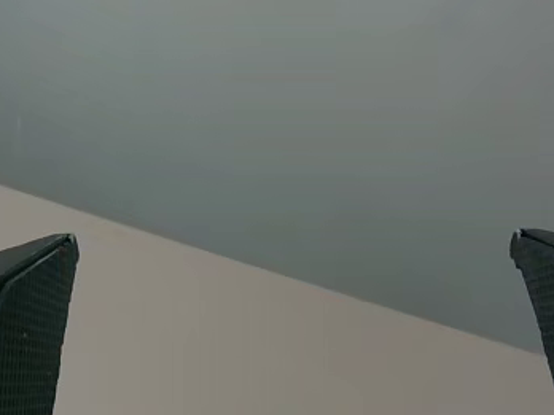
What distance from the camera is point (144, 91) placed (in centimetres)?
66.9

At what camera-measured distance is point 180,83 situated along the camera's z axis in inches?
25.78

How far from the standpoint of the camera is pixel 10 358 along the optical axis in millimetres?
74

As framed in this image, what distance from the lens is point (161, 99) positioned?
0.667 meters

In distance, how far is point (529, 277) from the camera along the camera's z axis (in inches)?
4.10

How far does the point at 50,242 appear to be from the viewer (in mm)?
95
